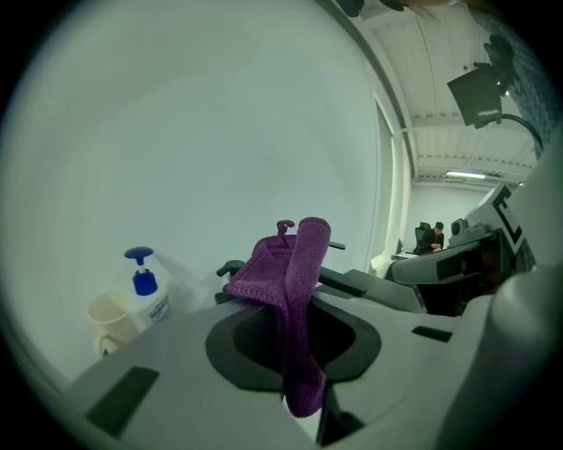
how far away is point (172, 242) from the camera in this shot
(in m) 0.174
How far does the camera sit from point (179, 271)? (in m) 0.184
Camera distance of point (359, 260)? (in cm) 65.5
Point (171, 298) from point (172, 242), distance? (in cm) 10.6
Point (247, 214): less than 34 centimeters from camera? Yes
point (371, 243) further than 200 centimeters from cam No
